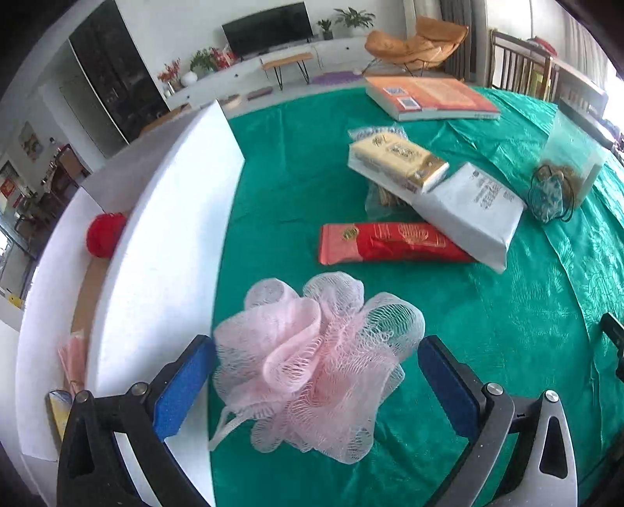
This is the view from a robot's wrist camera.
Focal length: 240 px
[request] Which way does the red packet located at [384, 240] need to move relative to the camera to reach the orange book, farther or closer?
[reply] Farther
[request] Is the red packet less than 14 millimeters wide?
[reply] No
[request] Tell me whether the orange book needs to go down or up in the image to reach the red packet.
[reply] Down
